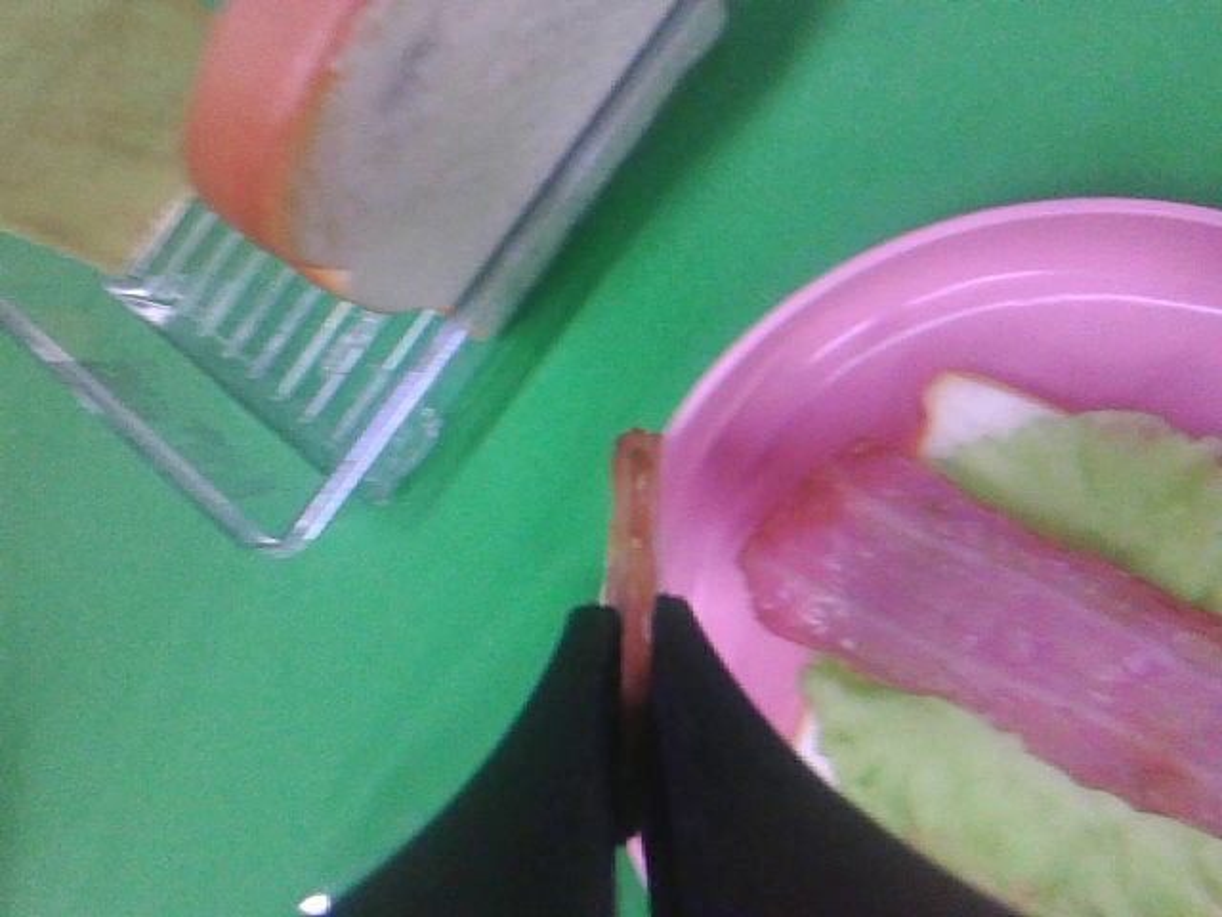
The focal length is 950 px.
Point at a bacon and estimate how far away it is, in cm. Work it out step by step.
Pixel: (881, 568)
Opposite edges: (973, 710), (1055, 544)
Apparent size = √((1055 − 973)² + (710 − 544)²) = 185 px
Actual size ≈ 4.1 cm
Distance from the camera = focal length × actual size ÷ apparent size = 950 × 4.1 ÷ 185 = 21.1 cm
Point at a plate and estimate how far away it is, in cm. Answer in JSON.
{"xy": [1083, 300], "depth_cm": 22.7}
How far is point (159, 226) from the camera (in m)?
0.292
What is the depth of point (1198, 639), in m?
0.200
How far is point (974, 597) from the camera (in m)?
0.209
